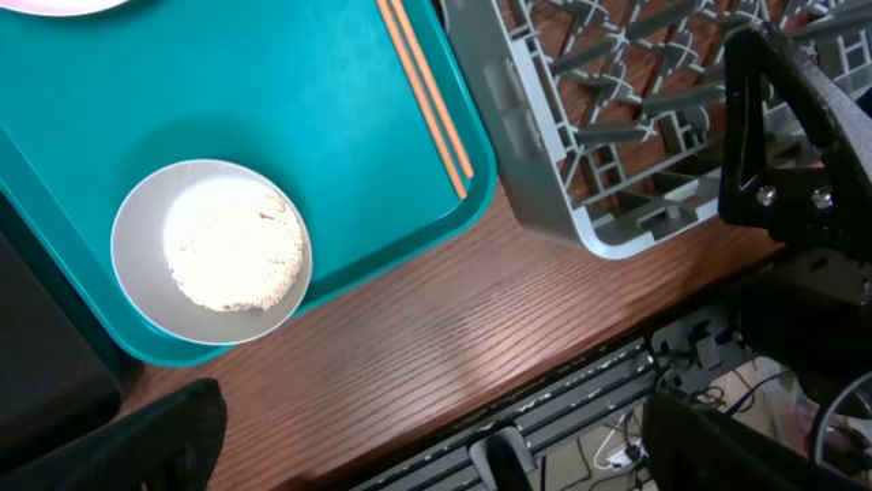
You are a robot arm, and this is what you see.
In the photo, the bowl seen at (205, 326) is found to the left of the gripper.
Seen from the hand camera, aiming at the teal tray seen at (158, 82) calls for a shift up.
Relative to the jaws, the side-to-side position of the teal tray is 18.7cm to the left.
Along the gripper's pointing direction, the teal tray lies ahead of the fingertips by 24.2cm.
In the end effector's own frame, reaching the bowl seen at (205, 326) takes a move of 15.7cm to the left, 10.7cm down and 17.2cm forward.
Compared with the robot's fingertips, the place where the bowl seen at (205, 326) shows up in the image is higher.
